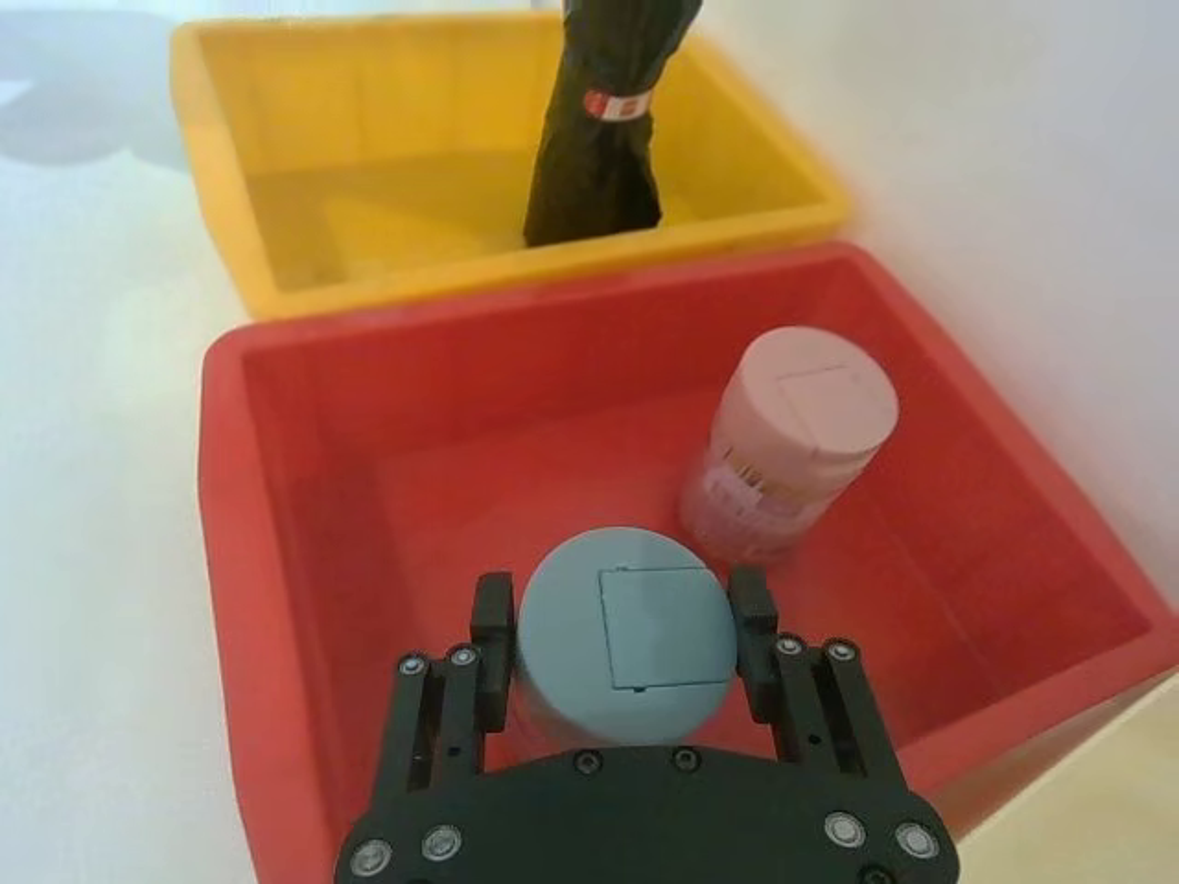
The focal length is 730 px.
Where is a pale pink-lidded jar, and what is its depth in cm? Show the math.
Pixel: (807, 413)
Opposite edges: (717, 416), (850, 483)
Apparent size = sqrt((850 - 717)^2 + (483 - 416)^2) = 149 px
Real size ≈ 4.4 cm
Depth = focal length * real size / apparent size = 730 * 4.4 / 149 = 21.6 cm
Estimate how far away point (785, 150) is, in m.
0.317
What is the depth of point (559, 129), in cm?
29.3
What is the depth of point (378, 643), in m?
0.231
